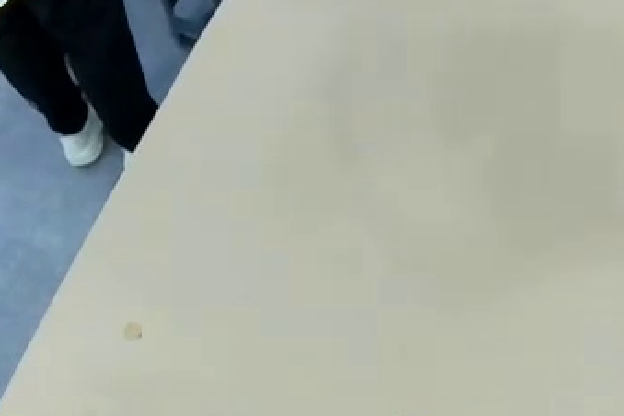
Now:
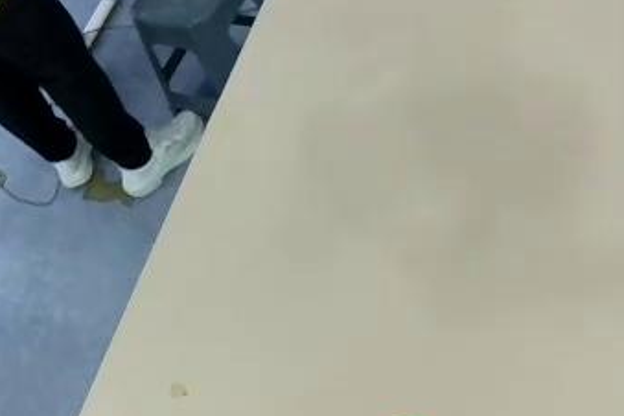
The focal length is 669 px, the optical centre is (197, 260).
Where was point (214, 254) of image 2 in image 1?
[188, 184]
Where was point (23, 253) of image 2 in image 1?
[7, 172]
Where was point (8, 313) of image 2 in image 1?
out of view
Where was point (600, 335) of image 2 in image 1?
[614, 322]
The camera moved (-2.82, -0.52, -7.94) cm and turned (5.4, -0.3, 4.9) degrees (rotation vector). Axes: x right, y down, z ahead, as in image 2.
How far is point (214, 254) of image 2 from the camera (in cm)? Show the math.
In image 1: (188, 184)
Lens distortion: small
Without the rotation = (188, 184) rotated by (-5.4, 0.3, -4.9) degrees = (188, 248)
Shift in x = 188 - 214 = -26 px
Pixels from centre = 188 - 197 = -9 px
Depth = (focal length · move right - pixels from centre · move ahead) / shift = (669 · (-2.82) - (-9) · (-7.94)) / (-26) = (-1886.58 - 71.46) / (-26) = -1958.04 / (-26) = 75.3 cm
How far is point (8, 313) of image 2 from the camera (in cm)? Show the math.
In image 1: out of view, so can't triangulate
Depth by eye ≈ 200.1 cm
